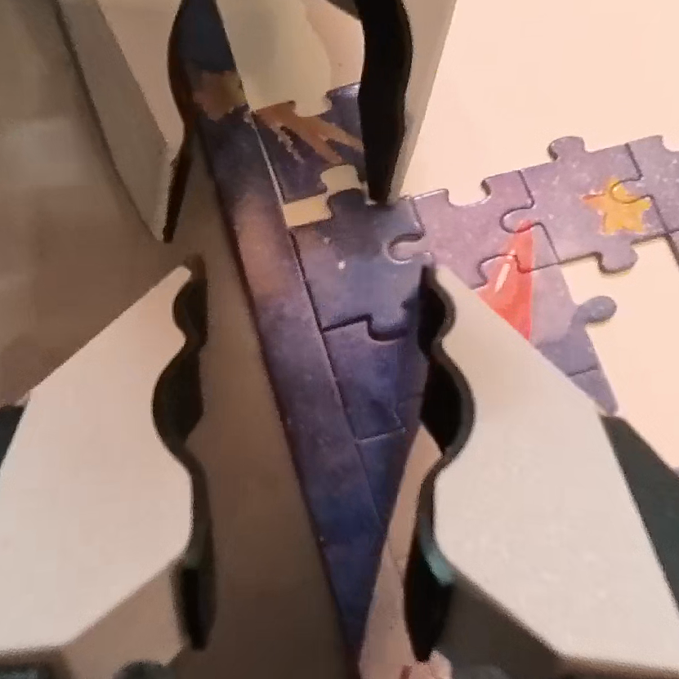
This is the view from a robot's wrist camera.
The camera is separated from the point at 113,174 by 16.3 centimetres.
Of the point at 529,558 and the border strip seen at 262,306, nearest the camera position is the point at 529,558.
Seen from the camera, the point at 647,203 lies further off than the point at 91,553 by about 10.5 centimetres.
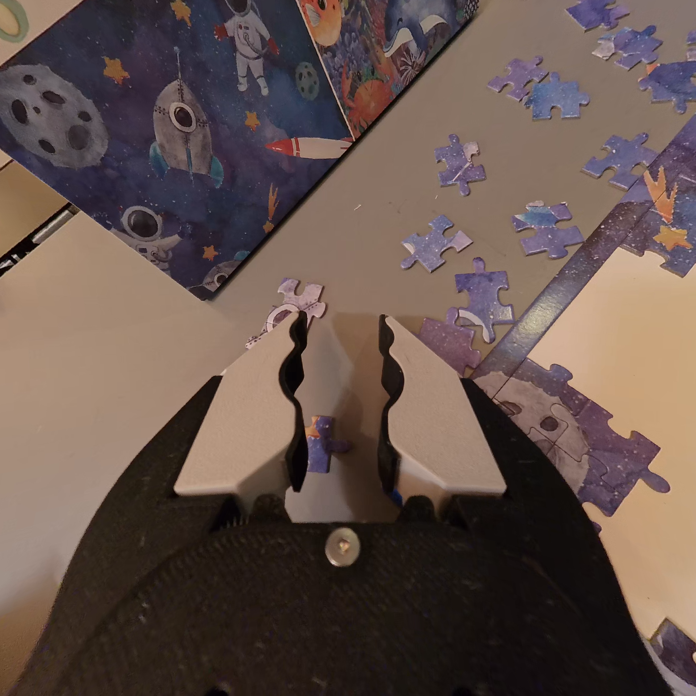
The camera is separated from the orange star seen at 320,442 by 15.1 centimetres.
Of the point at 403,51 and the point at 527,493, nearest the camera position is the point at 527,493.
